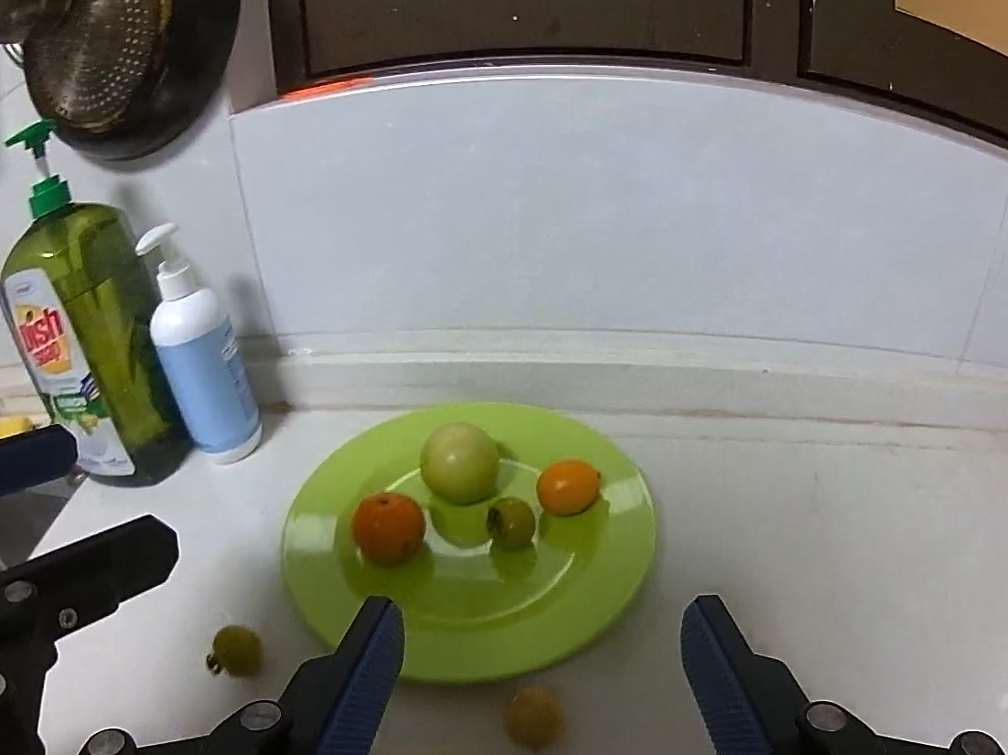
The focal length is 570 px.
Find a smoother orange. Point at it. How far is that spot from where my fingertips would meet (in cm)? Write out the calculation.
Where the fingertips would meet: at (546, 608), depth ≈ 12.9 cm
Smoother orange: at (567, 486), depth ≈ 33.1 cm
Forward = object depth − fingertip depth = 33.1 − 12.9 = 20.2 cm
Right of the fingertips ≈ 1.4 cm
Down from the fingertips ≈ -1.7 cm
Straight-line distance = √(forward² + right² + down²) = √(20.2² + 1.4² + (-1.7)²) = 20.3 cm
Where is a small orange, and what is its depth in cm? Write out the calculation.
Location: (389, 524)
Edge pixels: (388, 493), (388, 566)
Span in the image = 566 − 493 = 73 px
Real span ≈ 4.1 cm
Distance = focal length × real span ÷ span in the image = 570 × 4.1 ÷ 73 = 32.0 cm
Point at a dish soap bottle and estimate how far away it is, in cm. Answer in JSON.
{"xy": [191, 329], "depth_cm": 32.4}
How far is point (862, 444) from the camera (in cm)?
40.4
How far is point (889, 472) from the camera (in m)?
0.38
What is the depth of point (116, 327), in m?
0.31
